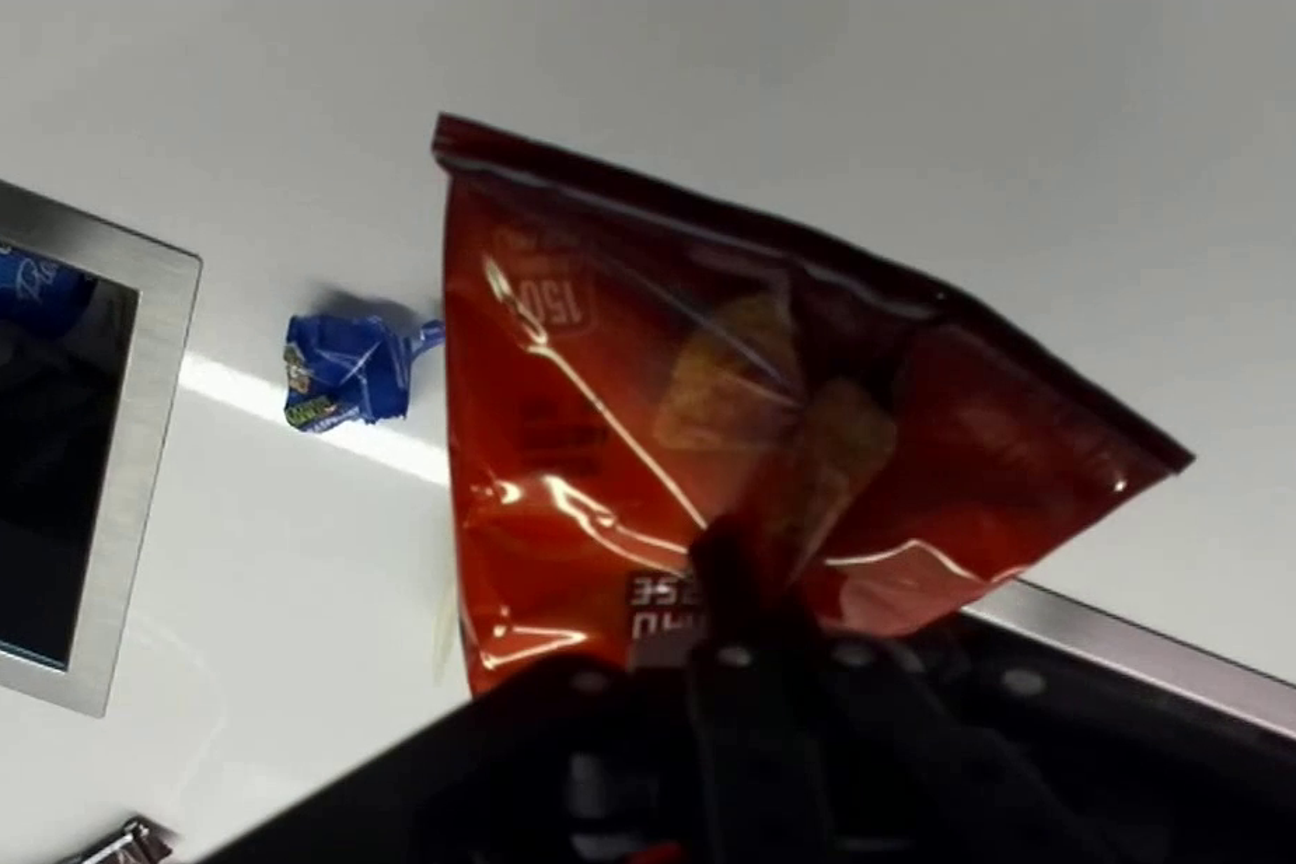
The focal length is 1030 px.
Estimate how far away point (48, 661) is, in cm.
38.9
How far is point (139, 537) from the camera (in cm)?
35.9
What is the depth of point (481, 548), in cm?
17.6
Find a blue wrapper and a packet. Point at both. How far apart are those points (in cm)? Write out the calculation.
Blue wrapper: pixel (350, 359), depth ≈ 31.8 cm
Packet: pixel (712, 368), depth ≈ 15.7 cm
Difference in the image plane ≈ 8.9 cm
Depth difference = 31.8 − 15.7 = 16.1 cm
Straight-line distance = √(difference in the image plane² + depth difference²) = √(8.9² + 16.1²) = 18.4 cm
